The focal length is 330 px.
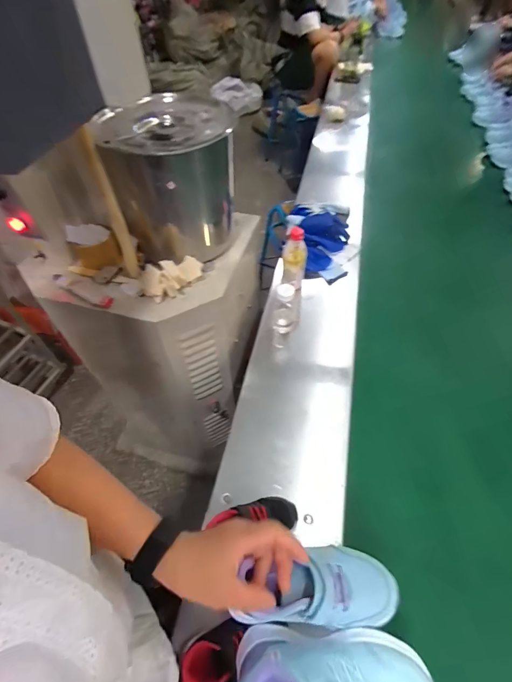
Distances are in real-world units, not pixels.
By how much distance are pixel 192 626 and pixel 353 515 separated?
0.440 meters

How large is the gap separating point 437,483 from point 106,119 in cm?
102.7

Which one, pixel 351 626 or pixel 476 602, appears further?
pixel 476 602

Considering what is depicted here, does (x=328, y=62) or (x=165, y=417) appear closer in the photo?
(x=165, y=417)

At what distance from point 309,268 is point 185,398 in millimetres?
518

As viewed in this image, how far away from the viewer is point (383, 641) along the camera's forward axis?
32.6 centimetres

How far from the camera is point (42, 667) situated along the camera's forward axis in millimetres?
174

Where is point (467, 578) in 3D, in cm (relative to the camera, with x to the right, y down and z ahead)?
(41.7, 46.7, 65.9)

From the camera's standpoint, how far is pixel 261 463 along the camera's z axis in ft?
2.250

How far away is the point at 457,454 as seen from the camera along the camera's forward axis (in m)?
0.762

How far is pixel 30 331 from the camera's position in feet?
4.557

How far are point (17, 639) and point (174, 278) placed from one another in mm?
559

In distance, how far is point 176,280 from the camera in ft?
2.162

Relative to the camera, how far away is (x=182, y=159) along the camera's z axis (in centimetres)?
55.5

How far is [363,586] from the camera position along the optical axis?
0.349m

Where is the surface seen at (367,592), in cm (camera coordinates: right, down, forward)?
(11.6, 26.0, 34.6)

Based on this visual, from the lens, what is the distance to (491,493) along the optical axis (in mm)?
711

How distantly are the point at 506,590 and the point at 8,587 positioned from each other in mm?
816

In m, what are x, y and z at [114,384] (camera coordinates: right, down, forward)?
(-0.408, 0.125, 0.966)

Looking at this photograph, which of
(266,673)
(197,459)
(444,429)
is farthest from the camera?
(197,459)

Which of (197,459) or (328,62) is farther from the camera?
(328,62)

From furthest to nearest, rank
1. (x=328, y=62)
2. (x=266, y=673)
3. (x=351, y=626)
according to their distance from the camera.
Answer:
(x=328, y=62), (x=351, y=626), (x=266, y=673)

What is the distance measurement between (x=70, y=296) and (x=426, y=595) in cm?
94.0
